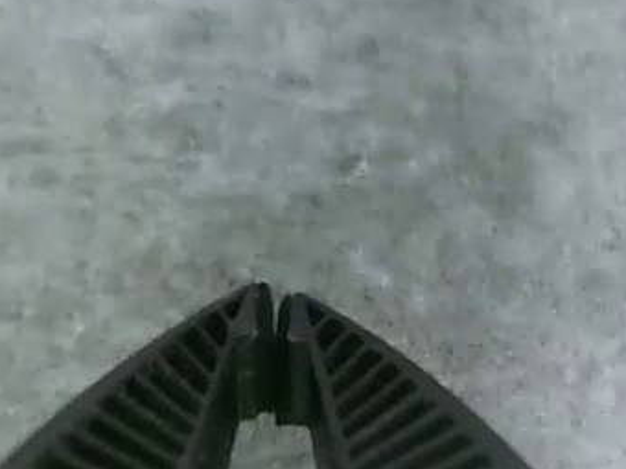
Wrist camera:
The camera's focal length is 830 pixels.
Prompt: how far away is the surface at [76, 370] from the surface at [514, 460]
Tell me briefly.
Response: Approximately 79mm.

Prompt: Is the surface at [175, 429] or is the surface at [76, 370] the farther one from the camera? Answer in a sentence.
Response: My answer is the surface at [76, 370].

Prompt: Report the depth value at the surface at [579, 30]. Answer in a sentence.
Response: I'd estimate 162mm.

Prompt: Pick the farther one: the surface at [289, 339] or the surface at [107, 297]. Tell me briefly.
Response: The surface at [107, 297], I'd say.

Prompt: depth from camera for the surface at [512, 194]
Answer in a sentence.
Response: I'd estimate 159mm.

